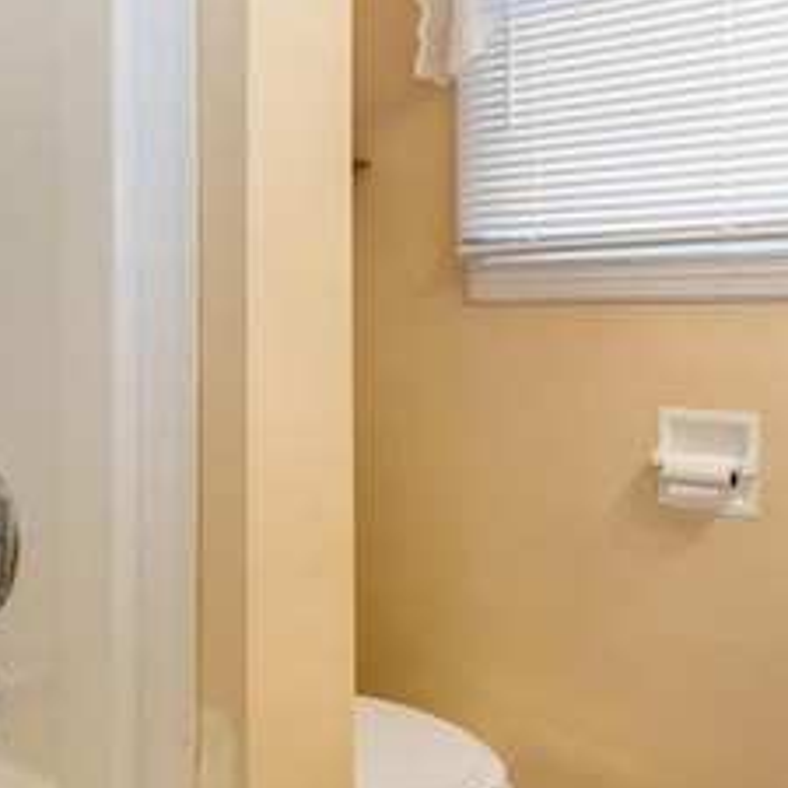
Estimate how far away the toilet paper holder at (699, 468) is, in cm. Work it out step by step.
Opposite edges: (651, 459), (759, 459)
Real size ≈ 16.5 cm
Size in the image = 759 - 651 = 108 px
Focal length ≈ 1000 px
Depth = focal length · real size / size in the image = 1000 · 16.5 / 108 = 152.8 cm
